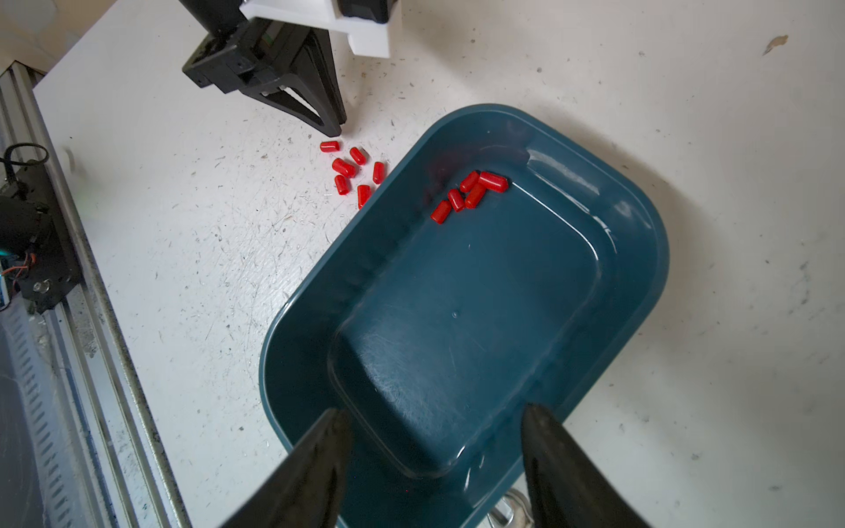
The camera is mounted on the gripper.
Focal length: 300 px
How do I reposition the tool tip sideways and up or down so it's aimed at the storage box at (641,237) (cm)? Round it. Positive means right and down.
13, -2
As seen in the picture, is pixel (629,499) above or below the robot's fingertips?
below
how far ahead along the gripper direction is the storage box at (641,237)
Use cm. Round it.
10
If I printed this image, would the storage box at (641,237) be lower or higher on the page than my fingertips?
higher
